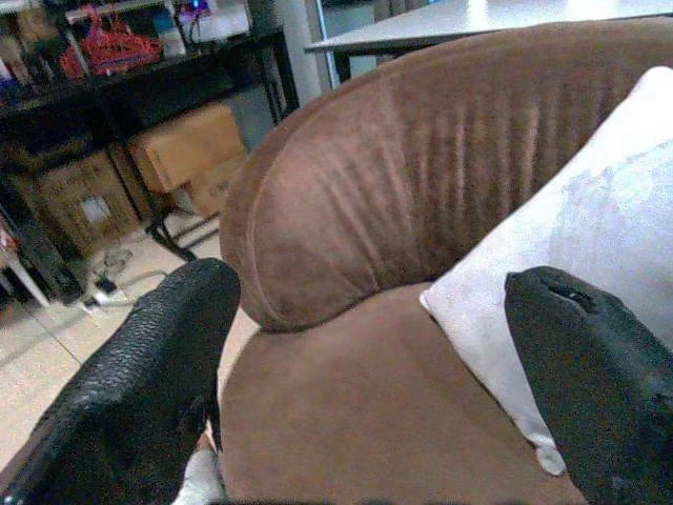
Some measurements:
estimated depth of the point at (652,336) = 6.7 centimetres
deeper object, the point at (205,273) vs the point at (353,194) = the point at (353,194)
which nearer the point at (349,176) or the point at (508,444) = the point at (508,444)
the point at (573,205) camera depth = 45.1 centimetres
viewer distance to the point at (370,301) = 73.1 centimetres
